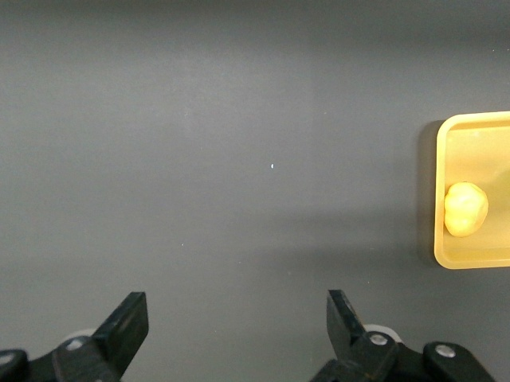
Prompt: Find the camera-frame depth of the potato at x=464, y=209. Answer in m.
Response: 0.491

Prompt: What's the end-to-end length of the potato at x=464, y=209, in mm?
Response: 91

